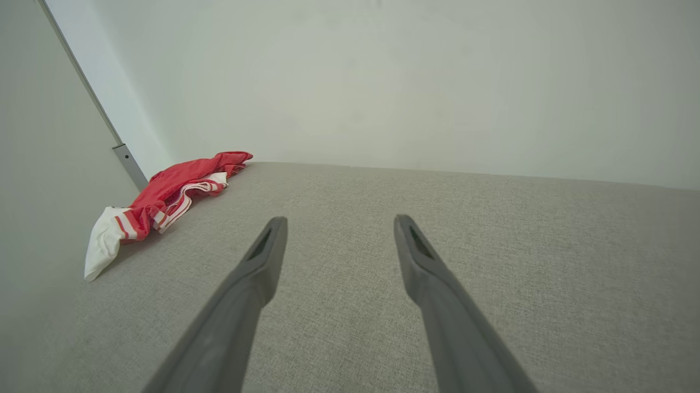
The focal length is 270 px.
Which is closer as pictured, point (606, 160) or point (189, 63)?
point (606, 160)

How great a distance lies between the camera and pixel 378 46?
509 millimetres

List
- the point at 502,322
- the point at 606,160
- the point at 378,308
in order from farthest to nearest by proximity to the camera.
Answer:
the point at 606,160 → the point at 378,308 → the point at 502,322

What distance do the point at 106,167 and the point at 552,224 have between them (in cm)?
125.6

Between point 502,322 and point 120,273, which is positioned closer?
point 502,322

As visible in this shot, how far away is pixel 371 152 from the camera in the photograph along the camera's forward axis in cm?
63.4

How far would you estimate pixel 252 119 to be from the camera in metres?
0.752

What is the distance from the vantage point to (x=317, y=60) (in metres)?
0.578

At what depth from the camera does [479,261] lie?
0.695ft

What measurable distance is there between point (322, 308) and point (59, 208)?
3.583 ft

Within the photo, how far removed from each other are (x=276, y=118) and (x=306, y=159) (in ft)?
0.439

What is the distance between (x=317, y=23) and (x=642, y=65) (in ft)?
1.812

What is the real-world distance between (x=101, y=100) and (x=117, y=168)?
258mm

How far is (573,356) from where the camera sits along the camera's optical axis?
144 millimetres

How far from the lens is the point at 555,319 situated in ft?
0.533

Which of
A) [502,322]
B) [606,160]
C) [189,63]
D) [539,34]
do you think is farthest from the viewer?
[189,63]

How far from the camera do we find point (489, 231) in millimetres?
239

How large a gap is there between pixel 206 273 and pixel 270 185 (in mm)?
196

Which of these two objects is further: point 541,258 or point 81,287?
point 81,287

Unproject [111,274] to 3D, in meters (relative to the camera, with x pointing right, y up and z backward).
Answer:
(-0.295, -0.071, -0.314)

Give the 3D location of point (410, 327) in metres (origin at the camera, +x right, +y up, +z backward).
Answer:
(0.040, -0.075, -0.179)

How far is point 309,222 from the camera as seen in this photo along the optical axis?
310 mm

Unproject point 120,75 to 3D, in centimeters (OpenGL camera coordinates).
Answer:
(-84.0, 51.4, -92.1)
